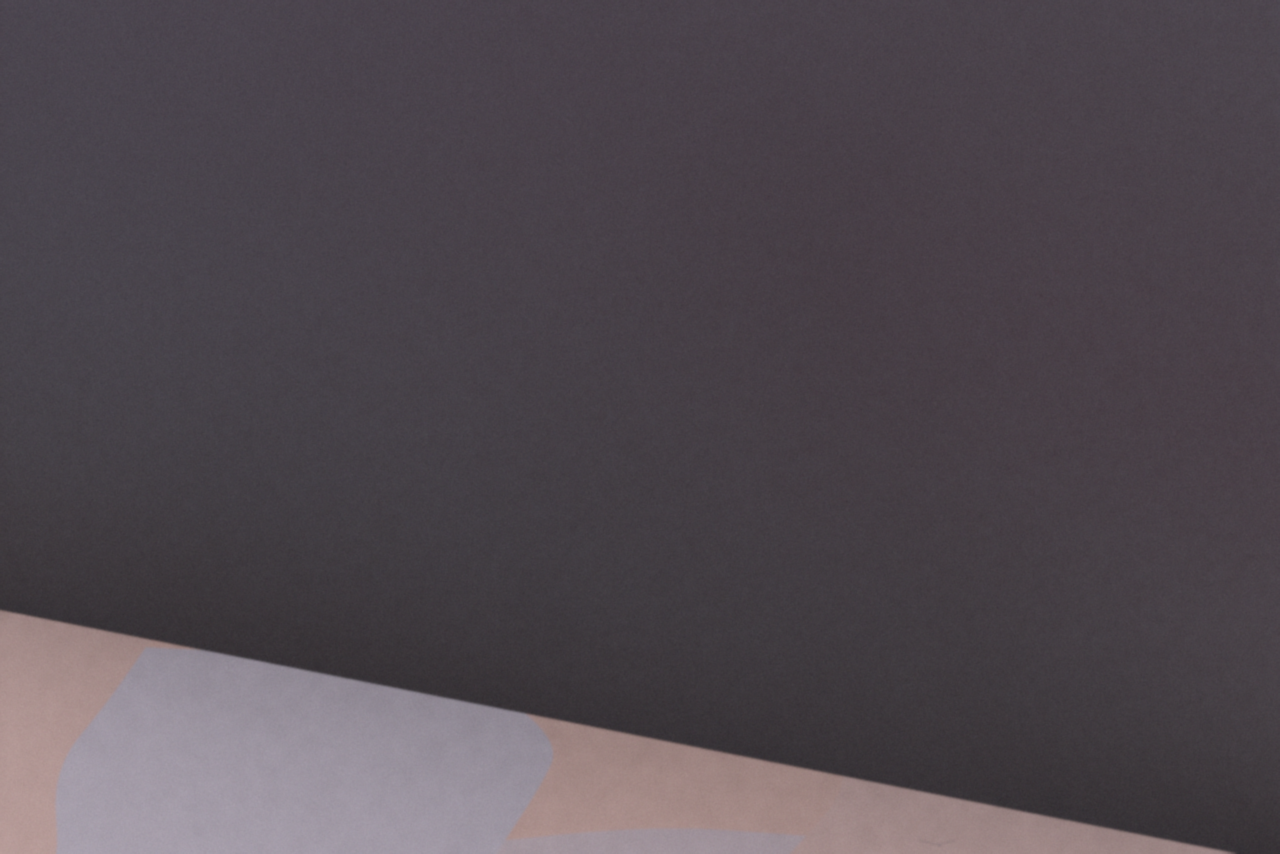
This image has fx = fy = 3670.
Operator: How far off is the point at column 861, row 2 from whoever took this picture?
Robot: about 523 mm
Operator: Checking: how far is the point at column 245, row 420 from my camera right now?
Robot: about 592 mm
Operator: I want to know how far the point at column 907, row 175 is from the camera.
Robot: about 526 mm
